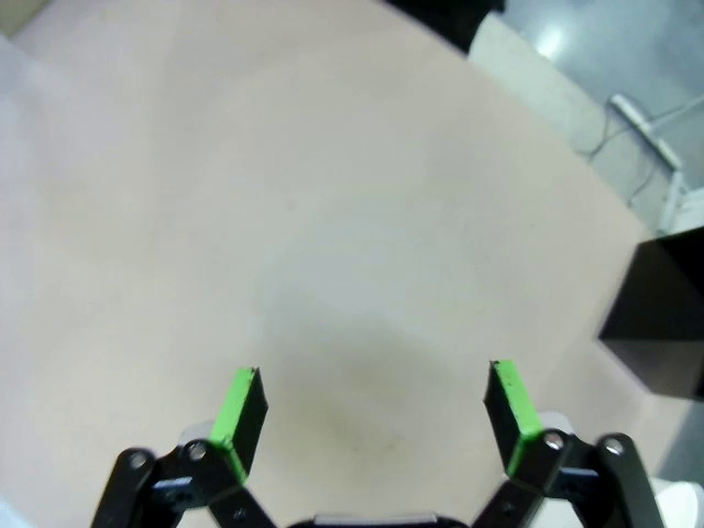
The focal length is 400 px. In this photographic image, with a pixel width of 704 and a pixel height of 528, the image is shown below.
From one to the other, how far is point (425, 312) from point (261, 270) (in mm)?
126

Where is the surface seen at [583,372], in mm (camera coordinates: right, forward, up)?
(208, 312, -90)

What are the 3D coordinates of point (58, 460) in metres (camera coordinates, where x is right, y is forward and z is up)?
(-0.254, 0.251, -0.162)

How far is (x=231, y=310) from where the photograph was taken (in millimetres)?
283

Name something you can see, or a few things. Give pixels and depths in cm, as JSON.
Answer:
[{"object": "black box", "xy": [660, 319], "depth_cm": 24.9}]

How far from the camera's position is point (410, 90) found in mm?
316

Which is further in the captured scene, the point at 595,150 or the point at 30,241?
the point at 595,150

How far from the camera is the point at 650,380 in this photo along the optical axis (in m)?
0.299

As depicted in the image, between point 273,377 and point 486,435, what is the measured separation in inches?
6.96

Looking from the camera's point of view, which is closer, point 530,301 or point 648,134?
point 530,301

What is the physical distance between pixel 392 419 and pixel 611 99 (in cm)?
184.8

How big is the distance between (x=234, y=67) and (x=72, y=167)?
16.6 cm

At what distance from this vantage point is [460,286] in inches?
11.99

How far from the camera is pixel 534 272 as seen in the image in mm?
314

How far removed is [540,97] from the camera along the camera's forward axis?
1.342 m

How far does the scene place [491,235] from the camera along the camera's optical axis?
312 millimetres

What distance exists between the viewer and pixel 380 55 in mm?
316
